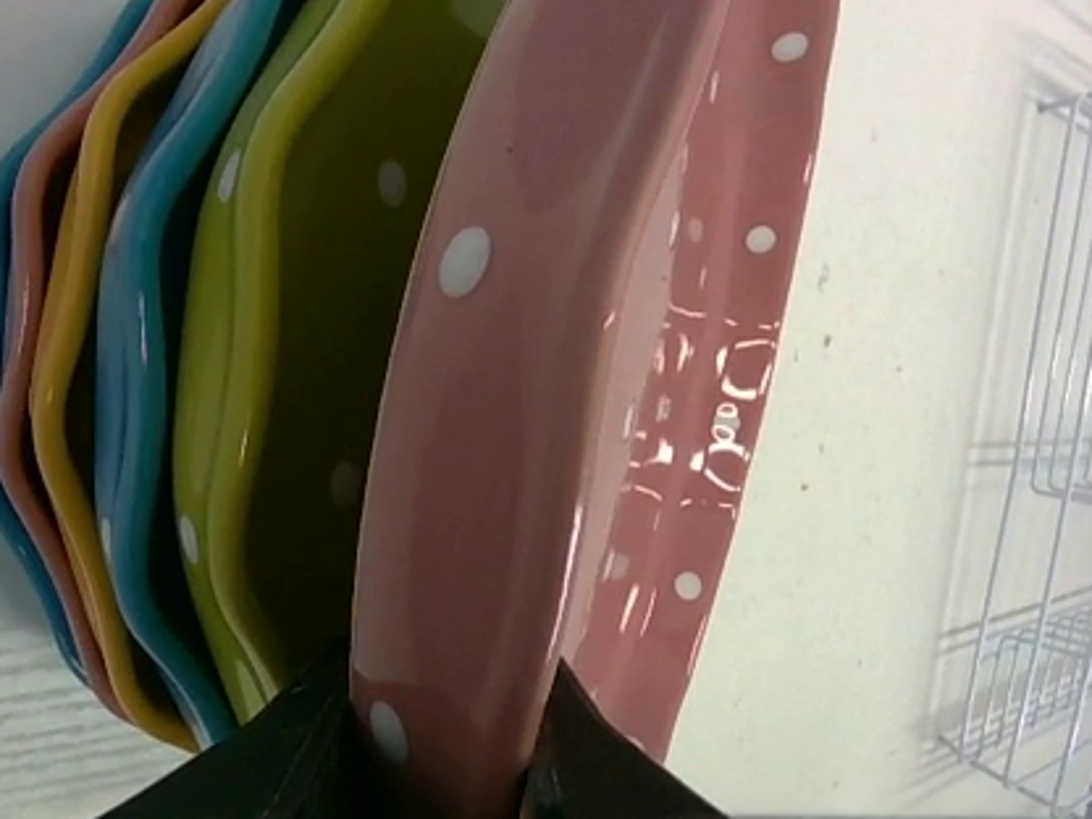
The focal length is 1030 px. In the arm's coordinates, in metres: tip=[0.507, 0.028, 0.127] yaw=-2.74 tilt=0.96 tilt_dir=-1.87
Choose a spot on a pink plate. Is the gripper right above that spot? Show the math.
Pink plate: pixel (526, 376)
Spot straight below the gripper: (105, 540)
Offset right in the picture ~ -0.019 m (measured parallel to the ground, though from here the point appears right of the landing spot)
Offset up in the picture ~ 0.043 m
Picture right, in the arm's axes = (cos(yaw), sin(yaw)) = (cos(-2.74), sin(-2.74)) = (-0.920, -0.391)
Picture up, in the arm's axes = (-sin(yaw), cos(yaw)) = (0.391, -0.920)
Move = offset right * picture right + offset up * picture up = -0.019 * (-0.920, -0.391) + 0.043 * (0.391, -0.920) = (0.034, -0.032) m
Goal = tip + move = (0.507, 0.028) + (0.034, -0.032) = (0.541, -0.004) m
Length of the move = sqrt(0.034**2 + (-0.032)**2) = 0.047 m
Lined up (within 0.02 m)? 0.047 >= 0.02, so no
